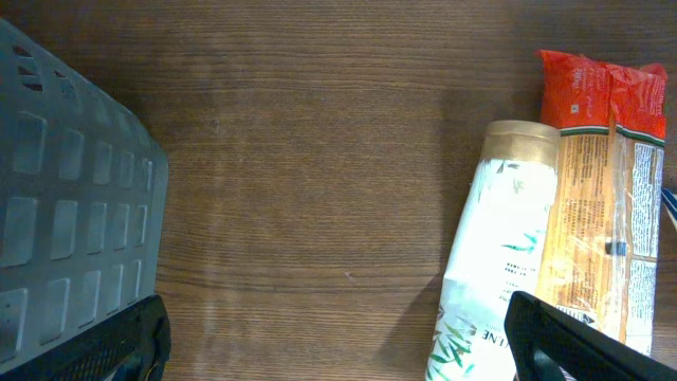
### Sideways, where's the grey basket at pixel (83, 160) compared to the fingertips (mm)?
126 millimeters left

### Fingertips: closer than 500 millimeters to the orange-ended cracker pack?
Yes

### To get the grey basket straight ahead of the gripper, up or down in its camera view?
Up

